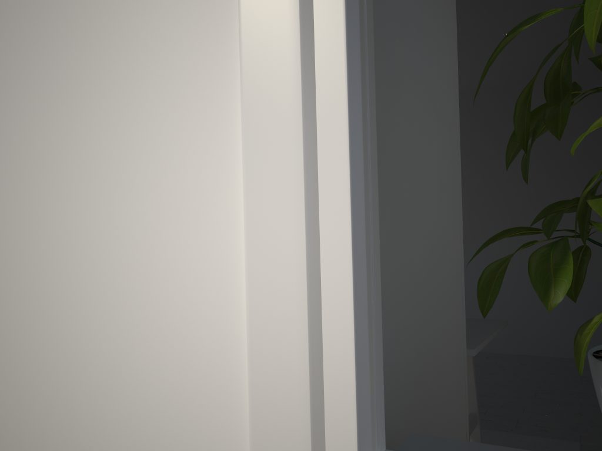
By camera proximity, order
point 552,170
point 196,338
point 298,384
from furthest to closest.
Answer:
1. point 552,170
2. point 196,338
3. point 298,384

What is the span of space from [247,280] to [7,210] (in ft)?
0.82

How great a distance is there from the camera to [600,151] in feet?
15.0

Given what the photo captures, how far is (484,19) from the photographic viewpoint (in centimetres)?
354

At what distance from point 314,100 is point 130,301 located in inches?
7.3

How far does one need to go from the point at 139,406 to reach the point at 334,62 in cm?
25

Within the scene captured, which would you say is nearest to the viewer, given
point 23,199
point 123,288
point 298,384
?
point 298,384

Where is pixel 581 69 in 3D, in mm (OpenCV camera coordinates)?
(2478, -1563, 4599)

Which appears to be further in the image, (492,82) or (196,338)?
(492,82)

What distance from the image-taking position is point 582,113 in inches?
183

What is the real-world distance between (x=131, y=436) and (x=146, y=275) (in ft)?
0.37

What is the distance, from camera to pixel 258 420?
0.97 feet

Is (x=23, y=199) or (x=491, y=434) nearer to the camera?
(x=23, y=199)

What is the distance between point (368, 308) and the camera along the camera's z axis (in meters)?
0.27

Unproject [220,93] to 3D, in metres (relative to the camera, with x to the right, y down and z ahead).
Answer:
(-0.05, -0.09, 0.32)

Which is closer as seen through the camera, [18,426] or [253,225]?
[253,225]

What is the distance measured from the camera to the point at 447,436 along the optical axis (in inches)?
31.8

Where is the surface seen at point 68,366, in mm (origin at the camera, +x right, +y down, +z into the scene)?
(-173, 90, 389)

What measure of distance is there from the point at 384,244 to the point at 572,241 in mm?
4723

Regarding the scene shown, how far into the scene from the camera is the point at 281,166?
29 cm

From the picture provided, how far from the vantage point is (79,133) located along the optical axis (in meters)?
0.38

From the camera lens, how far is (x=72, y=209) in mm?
386

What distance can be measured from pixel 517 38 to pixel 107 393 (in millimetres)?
4259
